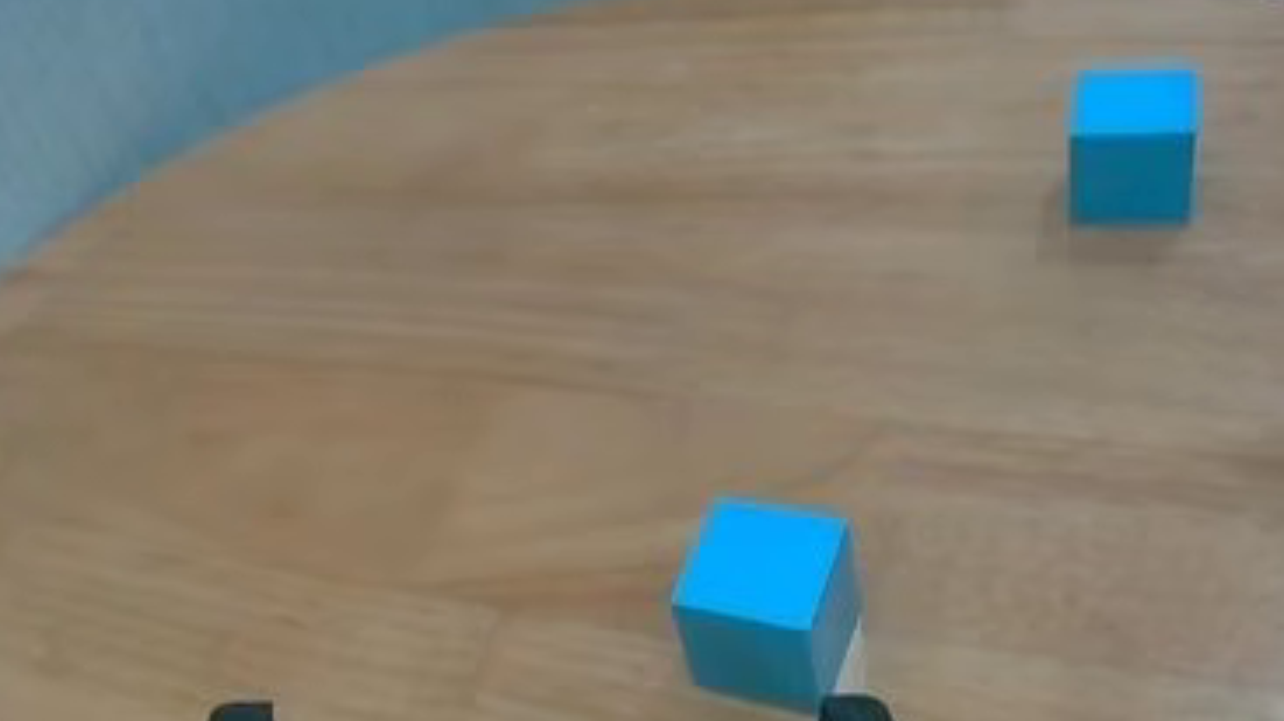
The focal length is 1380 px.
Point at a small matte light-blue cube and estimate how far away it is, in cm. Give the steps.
Position in the image: (767, 603)
Endpoints: (744, 694), (790, 510)
Size in the image = √((790 - 744)² + (694 - 510)²) = 190 px
True size ≈ 4.1 cm
Depth = focal length × true size / size in the image = 1380 × 4.1 / 190 = 29.8 cm
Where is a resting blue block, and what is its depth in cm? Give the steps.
Position in the image: (1131, 131)
Endpoints: (1135, 71), (1135, 222)
Size in the image = 222 - 71 = 151 px
True size ≈ 4.0 cm
Depth = focal length × true size / size in the image = 1380 × 4.0 / 151 = 36.6 cm
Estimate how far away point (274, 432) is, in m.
0.411
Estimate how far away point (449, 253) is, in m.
0.452
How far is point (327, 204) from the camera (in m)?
0.495
